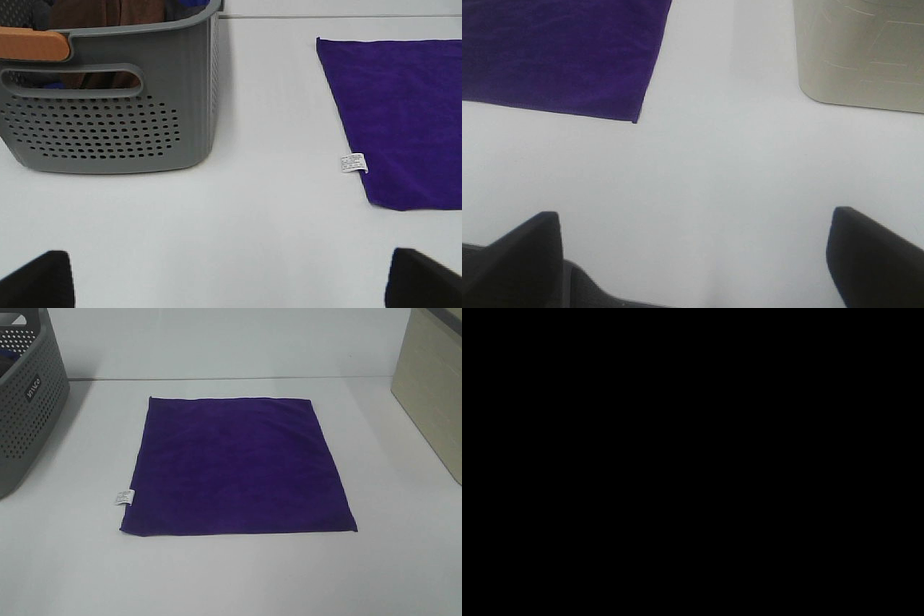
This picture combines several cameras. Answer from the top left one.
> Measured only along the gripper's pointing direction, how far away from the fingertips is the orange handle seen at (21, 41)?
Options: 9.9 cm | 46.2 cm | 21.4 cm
21.4 cm
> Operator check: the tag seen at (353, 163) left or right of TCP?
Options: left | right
right
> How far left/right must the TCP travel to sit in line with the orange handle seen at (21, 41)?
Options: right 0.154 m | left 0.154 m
left 0.154 m
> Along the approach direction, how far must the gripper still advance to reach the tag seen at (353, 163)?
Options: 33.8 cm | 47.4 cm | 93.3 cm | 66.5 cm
33.8 cm
